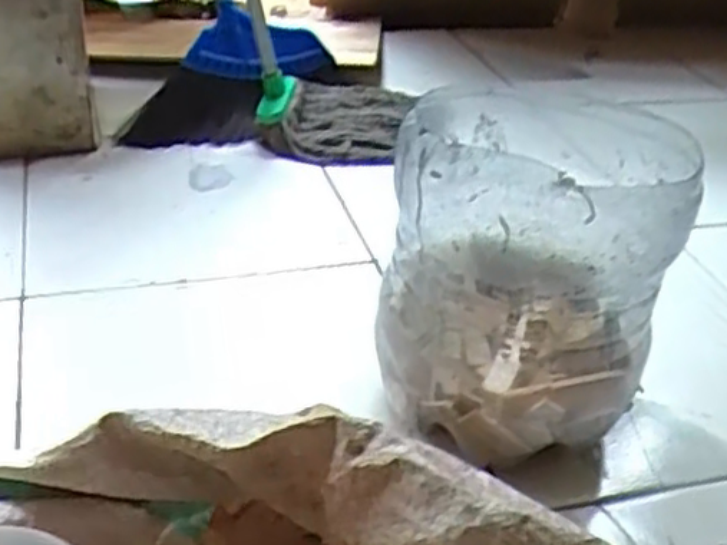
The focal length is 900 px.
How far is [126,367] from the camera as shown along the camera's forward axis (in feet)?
3.509

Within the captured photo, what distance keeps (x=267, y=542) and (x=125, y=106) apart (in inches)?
31.85

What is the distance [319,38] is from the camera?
1.350 m

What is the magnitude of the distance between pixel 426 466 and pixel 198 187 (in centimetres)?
77.9

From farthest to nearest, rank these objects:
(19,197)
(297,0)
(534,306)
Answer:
(297,0) → (19,197) → (534,306)

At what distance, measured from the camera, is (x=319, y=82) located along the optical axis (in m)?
1.349

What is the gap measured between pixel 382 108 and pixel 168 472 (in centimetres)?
83.8

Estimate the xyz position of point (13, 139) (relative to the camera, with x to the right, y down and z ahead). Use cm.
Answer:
(-46.9, -17.8, 120.2)

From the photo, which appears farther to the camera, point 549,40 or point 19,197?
point 549,40

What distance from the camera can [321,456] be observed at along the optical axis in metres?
0.570

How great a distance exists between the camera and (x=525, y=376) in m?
0.763

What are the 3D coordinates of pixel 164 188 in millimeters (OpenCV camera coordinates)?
(-275, -116, 1240)

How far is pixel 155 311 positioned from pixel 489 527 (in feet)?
1.979

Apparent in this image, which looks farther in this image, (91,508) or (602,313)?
(602,313)

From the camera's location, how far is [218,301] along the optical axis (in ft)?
3.404

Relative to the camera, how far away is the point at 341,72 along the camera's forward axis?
142.8cm

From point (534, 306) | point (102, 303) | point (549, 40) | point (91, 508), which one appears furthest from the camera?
point (549, 40)

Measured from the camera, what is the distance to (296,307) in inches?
42.41

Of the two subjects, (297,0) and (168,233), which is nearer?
(168,233)

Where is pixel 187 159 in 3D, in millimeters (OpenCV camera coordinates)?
(-237, -151, 1207)

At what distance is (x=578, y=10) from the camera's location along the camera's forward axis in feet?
5.252

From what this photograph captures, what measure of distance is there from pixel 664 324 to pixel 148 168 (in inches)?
27.85
